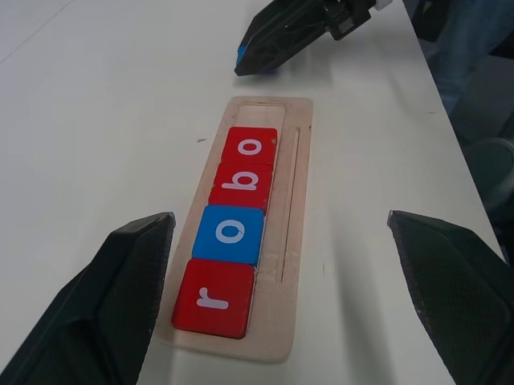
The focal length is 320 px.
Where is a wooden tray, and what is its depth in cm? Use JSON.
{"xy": [268, 340], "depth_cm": 11.2}
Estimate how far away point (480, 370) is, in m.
0.06
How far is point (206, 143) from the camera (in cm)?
19.2
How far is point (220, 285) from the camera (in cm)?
12.1
